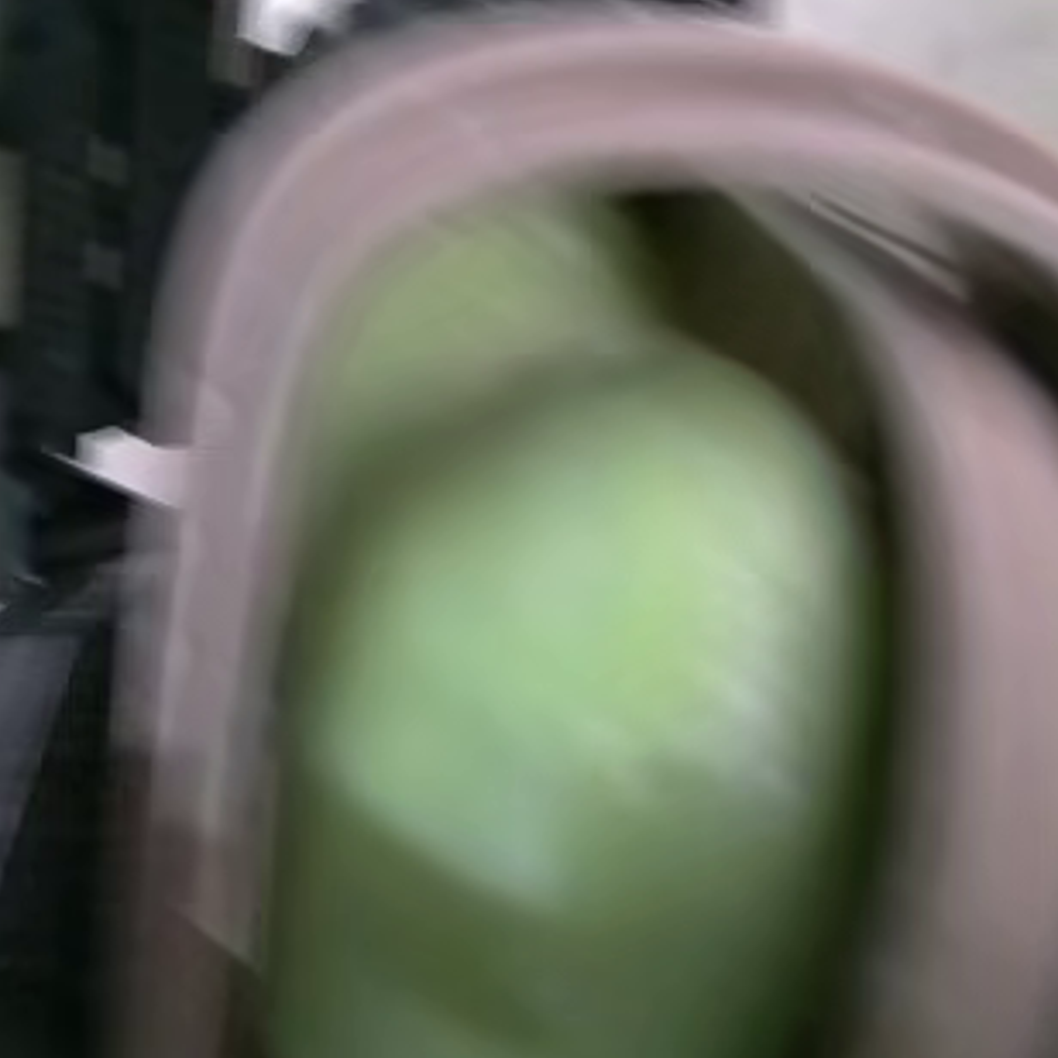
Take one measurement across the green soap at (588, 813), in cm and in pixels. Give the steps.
True size ≈ 2.6 cm
Edge pixels: (285, 790), (860, 835)
Apparent size = √((860 - 285)² + (835 - 790)²) = 577 px
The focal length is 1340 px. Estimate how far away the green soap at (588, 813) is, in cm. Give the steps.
Distance from the camera = focal length × true size / apparent size = 1340 × 2.6 / 577 = 6.0 cm
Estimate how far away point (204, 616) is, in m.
0.063
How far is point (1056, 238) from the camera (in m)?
0.060
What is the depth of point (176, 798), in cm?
6.4
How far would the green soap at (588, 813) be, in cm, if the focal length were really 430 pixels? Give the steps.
Distance from the camera = focal length × true size / apparent size = 430 × 2.6 / 577 = 1.9 cm
